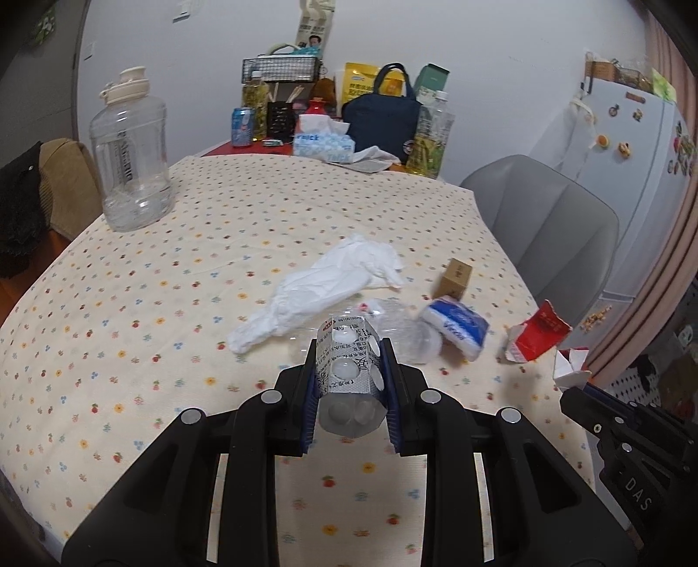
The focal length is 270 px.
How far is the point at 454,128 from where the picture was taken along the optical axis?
0.897 meters

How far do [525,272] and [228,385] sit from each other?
694 millimetres

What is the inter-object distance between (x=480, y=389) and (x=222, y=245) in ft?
0.982

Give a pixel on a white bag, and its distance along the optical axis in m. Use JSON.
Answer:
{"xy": [323, 288], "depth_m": 0.205}

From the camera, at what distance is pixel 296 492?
117 mm

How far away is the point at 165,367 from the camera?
159 mm

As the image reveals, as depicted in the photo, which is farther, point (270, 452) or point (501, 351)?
point (501, 351)

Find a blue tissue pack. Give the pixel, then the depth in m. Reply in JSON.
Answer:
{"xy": [458, 327], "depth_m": 0.181}

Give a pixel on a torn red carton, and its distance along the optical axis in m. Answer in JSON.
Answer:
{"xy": [539, 332], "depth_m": 0.235}

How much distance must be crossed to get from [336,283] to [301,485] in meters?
0.149

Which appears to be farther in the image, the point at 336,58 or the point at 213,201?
the point at 336,58

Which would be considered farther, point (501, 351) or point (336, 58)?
point (336, 58)

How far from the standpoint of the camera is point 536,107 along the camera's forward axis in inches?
30.18

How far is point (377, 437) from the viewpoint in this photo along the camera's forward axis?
15.3 centimetres

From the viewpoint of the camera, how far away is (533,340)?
0.769ft

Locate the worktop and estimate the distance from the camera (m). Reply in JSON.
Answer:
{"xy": [153, 305], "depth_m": 0.199}

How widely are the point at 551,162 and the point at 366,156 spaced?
3.075 ft

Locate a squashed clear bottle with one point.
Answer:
(406, 336)

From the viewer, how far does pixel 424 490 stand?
125mm

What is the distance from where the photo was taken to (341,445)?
0.480 feet

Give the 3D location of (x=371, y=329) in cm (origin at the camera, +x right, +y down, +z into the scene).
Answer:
(1.0, 2.2, 11.5)

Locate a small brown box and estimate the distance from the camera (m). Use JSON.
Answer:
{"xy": [456, 279], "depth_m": 0.248}

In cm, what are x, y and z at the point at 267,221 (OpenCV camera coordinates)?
(-10.7, -7.6, 33.8)
